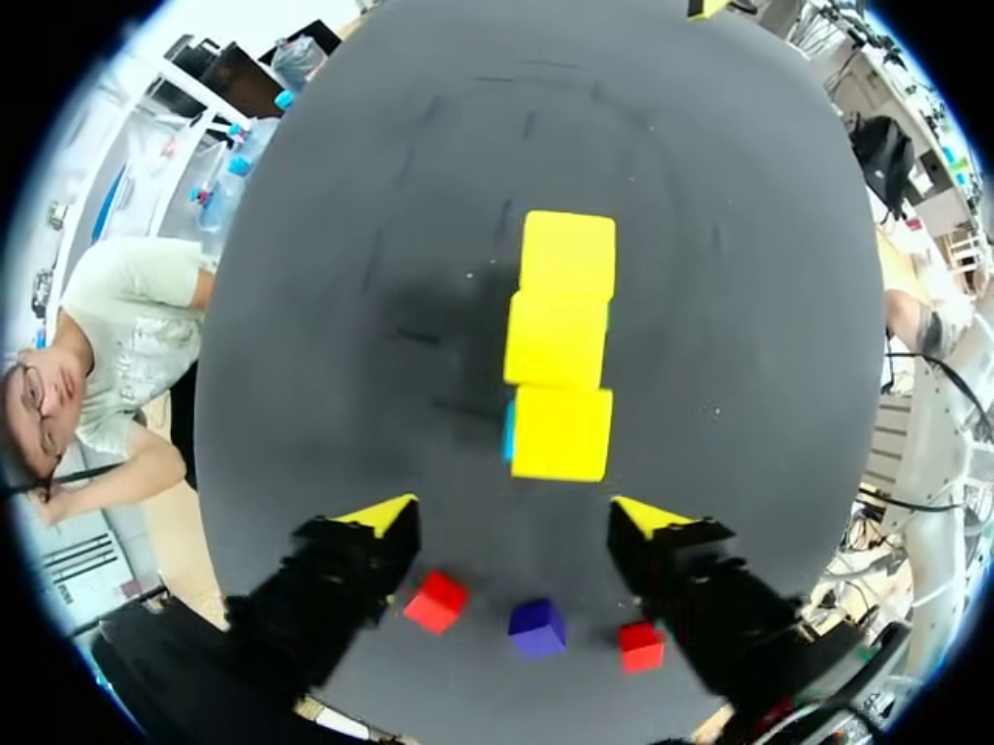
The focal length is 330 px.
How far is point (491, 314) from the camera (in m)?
0.194
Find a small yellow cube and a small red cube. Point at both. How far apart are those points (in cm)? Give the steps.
Small yellow cube: pixel (556, 334), depth ~ 10.3 cm
Small red cube: pixel (437, 606), depth ~ 17.3 cm
Difference in the image plane ~ 17.4 cm
Depth difference = 17.3 - 10.3 = 7.0 cm
Total distance = sqrt(difference in the image plane**2 + depth difference**2) = sqrt(17.4**2 + 7.0**2) = 18.8 cm
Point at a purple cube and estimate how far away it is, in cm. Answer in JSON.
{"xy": [536, 629], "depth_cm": 16.5}
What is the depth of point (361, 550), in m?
0.065
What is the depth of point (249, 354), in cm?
21.6
